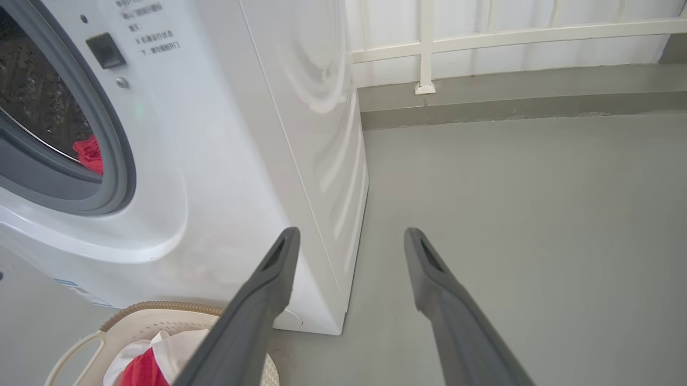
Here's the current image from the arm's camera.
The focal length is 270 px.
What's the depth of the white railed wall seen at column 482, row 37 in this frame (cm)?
92.9 cm
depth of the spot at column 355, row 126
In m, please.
0.594 m
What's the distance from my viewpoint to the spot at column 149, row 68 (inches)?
6.7 in
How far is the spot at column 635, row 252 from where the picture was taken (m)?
0.499 m
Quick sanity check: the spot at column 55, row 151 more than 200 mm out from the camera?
yes
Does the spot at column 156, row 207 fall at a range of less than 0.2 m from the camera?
no
